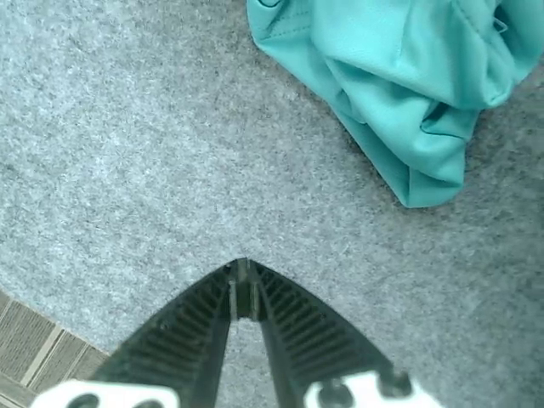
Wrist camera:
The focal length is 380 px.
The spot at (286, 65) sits 18.6 cm from the camera.
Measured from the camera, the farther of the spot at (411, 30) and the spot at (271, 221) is the spot at (271, 221).
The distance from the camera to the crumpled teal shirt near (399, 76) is 16.0 cm.
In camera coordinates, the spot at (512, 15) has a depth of 14.7 cm.
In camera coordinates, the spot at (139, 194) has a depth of 22.0 cm.
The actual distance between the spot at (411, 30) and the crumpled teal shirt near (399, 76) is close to 1.8 cm.
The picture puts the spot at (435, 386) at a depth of 23.8 cm.
